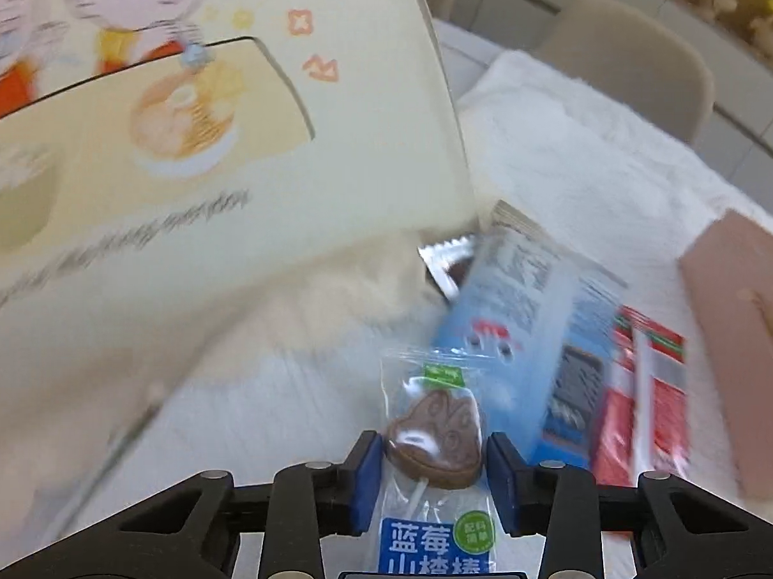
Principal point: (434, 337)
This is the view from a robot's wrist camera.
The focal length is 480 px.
(1) What are the camera-frame x, y, z coordinates of the brown snack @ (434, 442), in cm? The axes are x right, y down, z forward.
Solution: (0.1, 3.2, 13.4)
